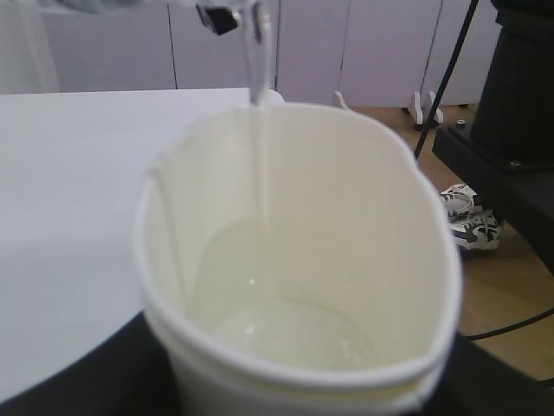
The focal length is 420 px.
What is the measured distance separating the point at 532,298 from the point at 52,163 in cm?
126.8

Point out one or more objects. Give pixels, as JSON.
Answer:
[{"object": "thin stream", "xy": [257, 52]}, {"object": "cup", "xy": [294, 260]}]

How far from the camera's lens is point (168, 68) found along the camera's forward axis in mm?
1574

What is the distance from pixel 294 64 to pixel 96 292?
66.98 inches

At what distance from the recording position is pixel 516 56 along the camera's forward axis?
0.29 m

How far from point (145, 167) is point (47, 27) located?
1309 millimetres

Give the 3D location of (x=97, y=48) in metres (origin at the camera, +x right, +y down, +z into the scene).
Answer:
(-0.612, -0.497, 1.464)

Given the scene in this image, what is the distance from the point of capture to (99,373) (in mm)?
65

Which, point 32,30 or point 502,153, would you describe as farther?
point 32,30

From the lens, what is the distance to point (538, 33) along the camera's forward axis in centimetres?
27.2

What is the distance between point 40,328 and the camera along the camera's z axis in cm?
22.7

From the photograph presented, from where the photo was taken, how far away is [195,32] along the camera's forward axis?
153.7 cm

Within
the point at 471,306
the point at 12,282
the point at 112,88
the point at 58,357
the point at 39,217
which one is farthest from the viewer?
the point at 112,88

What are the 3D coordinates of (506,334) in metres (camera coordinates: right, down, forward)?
(0.579, 0.353, 1.083)

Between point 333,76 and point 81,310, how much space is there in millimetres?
1833

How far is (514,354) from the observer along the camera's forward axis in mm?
1035

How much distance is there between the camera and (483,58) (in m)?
2.15

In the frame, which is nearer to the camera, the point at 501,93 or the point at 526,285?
the point at 501,93
